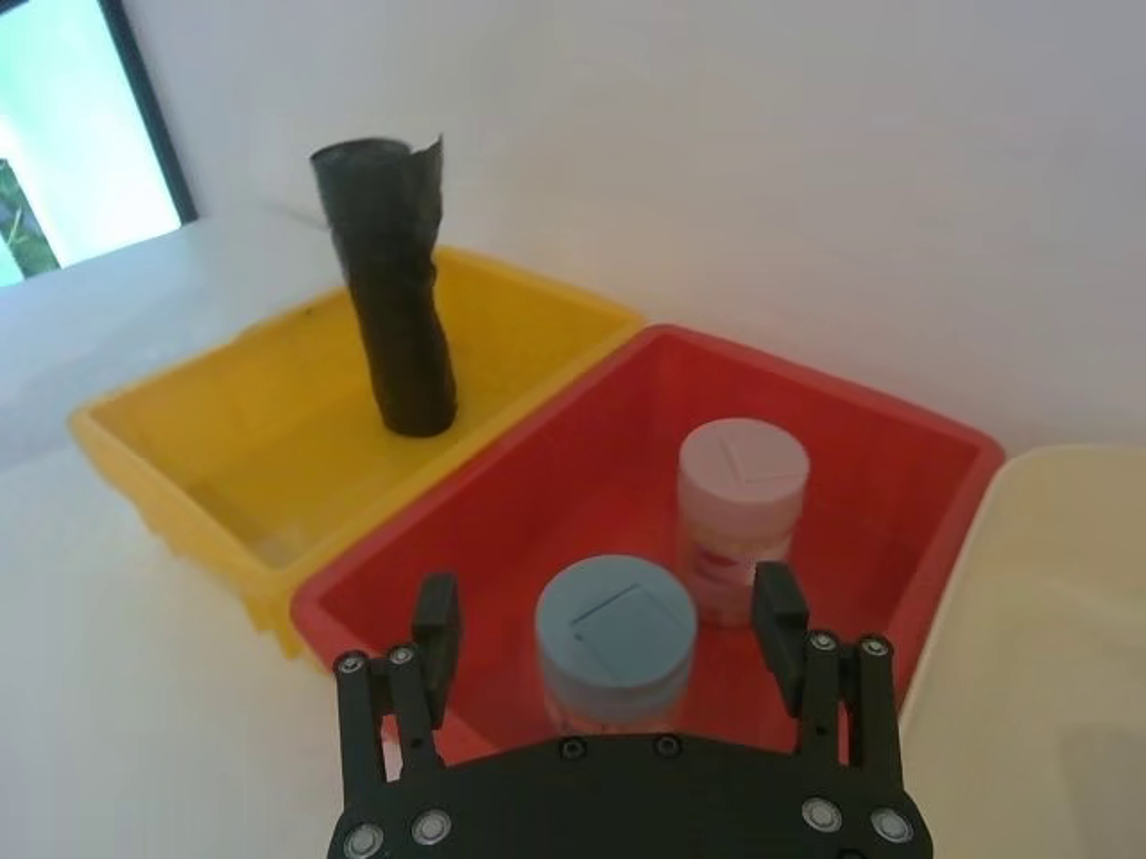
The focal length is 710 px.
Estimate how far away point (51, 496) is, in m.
0.397
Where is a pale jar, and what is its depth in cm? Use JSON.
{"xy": [738, 519], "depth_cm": 26.9}
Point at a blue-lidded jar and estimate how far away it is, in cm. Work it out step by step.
Location: (615, 637)
Opposite edges: (536, 642), (695, 642)
Apparent span = 695 - 536 = 159 px
Physical span ≈ 4.9 cm
Depth = focal length × physical span / apparent span = 710 × 4.9 / 159 = 21.9 cm
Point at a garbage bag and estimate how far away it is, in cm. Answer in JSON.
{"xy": [398, 296], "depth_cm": 35.6}
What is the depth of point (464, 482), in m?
0.297
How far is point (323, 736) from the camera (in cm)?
28.3
